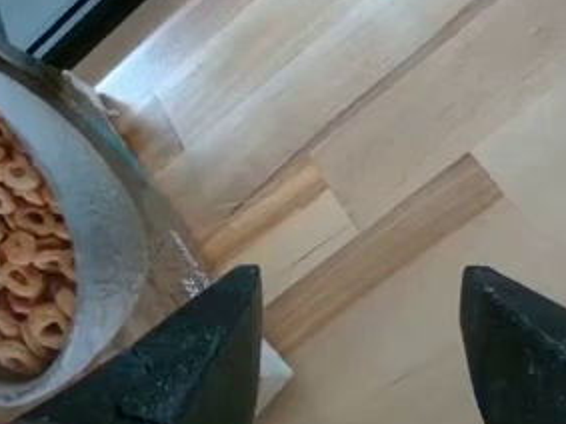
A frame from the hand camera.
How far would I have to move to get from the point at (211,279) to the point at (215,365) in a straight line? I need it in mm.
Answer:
~197 mm
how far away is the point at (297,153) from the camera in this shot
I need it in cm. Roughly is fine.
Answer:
~28 cm
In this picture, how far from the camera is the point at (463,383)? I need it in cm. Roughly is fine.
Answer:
~22 cm
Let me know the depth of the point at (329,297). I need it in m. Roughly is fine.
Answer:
~0.26 m
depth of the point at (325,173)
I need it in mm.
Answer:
~269 mm
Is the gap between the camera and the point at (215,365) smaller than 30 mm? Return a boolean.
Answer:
False
